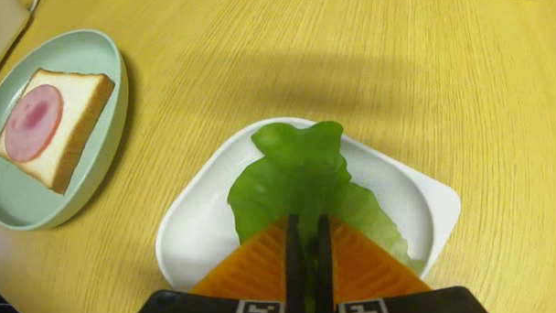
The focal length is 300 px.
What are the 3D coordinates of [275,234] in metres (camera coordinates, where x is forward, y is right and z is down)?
(0.135, -0.002, 0.042)

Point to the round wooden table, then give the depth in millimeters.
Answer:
(359,36), 223 millimeters

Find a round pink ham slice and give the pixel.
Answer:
[33, 122]

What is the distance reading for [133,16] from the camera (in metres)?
0.279

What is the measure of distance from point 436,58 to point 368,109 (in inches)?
3.21

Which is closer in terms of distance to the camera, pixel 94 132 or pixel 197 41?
pixel 94 132

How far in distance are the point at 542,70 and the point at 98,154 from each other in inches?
14.12

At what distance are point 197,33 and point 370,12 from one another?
0.164 metres

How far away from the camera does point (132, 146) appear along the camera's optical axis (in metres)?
0.213

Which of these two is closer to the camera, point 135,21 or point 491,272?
point 491,272

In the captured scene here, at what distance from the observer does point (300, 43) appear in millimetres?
230

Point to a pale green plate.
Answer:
[21,201]

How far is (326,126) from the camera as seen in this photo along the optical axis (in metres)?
0.179

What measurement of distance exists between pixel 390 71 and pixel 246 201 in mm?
149

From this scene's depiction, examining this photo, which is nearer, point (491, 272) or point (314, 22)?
point (491, 272)

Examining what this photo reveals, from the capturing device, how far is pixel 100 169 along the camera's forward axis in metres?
0.179

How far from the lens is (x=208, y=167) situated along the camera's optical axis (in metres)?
0.190

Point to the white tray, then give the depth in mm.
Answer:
(195, 238), 179 mm

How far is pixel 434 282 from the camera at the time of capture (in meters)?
0.149

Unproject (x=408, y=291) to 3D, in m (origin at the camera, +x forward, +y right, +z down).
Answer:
(0.085, 0.041, 0.054)

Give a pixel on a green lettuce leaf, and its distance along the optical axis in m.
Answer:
(297, 175), 0.169 m

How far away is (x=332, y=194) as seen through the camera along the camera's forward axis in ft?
0.528
